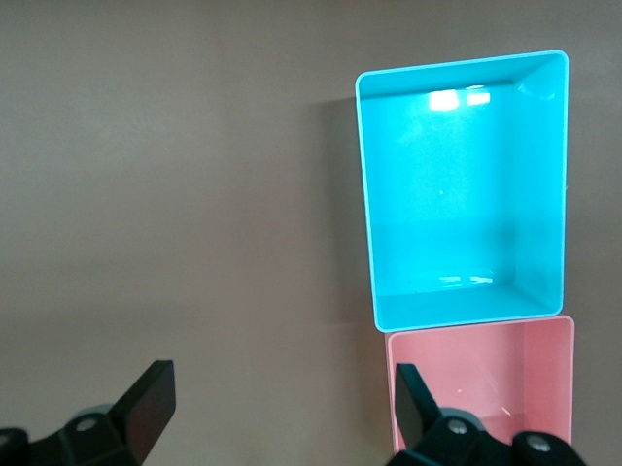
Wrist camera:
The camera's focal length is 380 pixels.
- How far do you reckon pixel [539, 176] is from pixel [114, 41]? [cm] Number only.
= 60.8
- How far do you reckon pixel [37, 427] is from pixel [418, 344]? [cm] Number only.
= 65.7
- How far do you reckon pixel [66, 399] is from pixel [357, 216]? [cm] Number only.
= 57.3
